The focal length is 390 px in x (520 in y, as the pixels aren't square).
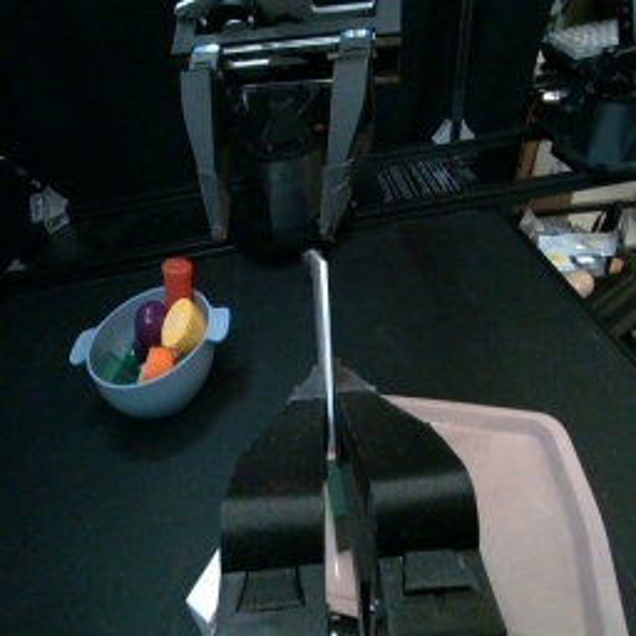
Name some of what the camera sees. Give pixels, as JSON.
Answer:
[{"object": "blue bowl", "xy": [150, 351]}]

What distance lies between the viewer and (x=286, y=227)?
1.862 ft

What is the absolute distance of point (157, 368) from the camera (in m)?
0.381

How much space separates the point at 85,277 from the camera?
60.2 centimetres
